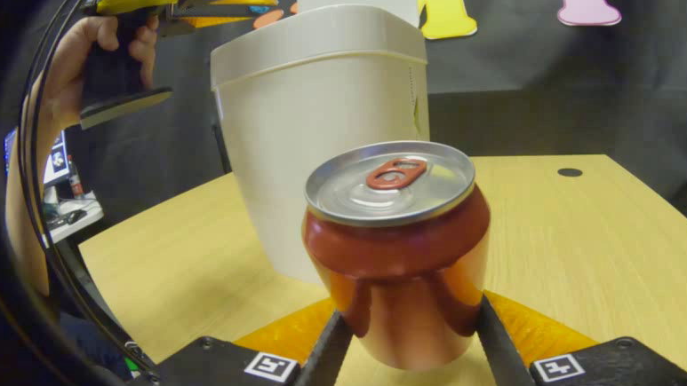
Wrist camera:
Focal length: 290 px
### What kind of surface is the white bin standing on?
A light wooden table

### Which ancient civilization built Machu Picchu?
Machu Picchu was built by the Inca.

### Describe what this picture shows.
A gripper's two jaws are around a shiny red drink can, with a white bin behind it and a person's hand holding another device at the upper left.

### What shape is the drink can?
It is a cylinder that narrows towards the top.

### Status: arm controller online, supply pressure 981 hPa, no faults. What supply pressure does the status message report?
The reported supply pressure is 981 hPa.

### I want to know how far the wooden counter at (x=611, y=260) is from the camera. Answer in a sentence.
The wooden counter at (x=611, y=260) appears at a camera distance of 19.5 centimeters.

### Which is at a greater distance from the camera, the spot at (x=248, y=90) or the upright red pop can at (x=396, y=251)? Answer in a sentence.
Between the spot at (x=248, y=90) and the upright red pop can at (x=396, y=251), the greater distance from the camera belongs to the spot at (x=248, y=90).

